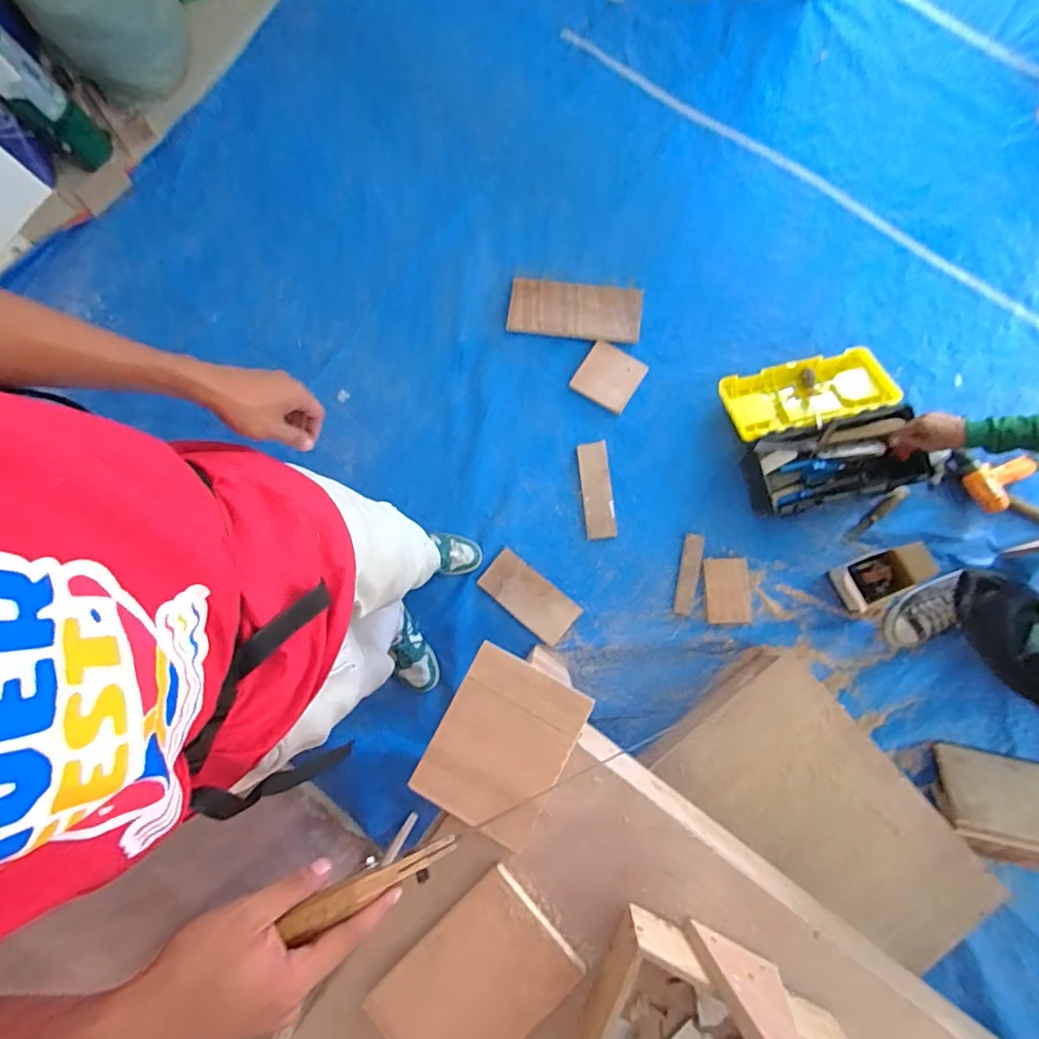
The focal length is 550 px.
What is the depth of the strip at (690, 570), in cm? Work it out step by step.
Endpoints: (695, 533), (682, 617)
Actual size: about 22.7 cm
Apparent size = sqrt((695 - 682)^2 + (617 - 533)^2) = 85 px
Depth = focal length * actual size / apparent size = 550 * 22.7 / 85 = 146.9 cm
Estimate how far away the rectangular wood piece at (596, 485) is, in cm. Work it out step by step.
Endpoints: (589, 443), (602, 540)
Actual size: about 26.7 cm
Apparent size = sqrt((602 - 589)^2 + (540 - 443)^2) = 98 px
Depth = focal length * actual size / apparent size = 550 * 26.7 / 98 = 149.8 cm
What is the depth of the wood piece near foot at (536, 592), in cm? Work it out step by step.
Endpoints: (489, 565), (568, 632)
Actual size: about 27.4 cm
Apparent size = sqrt((568 - 489)^2 + (632 - 565)^2) = 104 px
Depth = focal length * actual size / apparent size = 550 * 27.4 / 104 = 144.9 cm
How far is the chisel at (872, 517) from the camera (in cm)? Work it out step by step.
Endpoints: (846, 541), (907, 486)
Actual size: about 22.3 cm
Apparent size = sqrt((907 - 846)^2 + (541 - 486)^2) = 82 px
Depth = focal length * actual size / apparent size = 550 * 22.3 / 82 = 149.6 cm
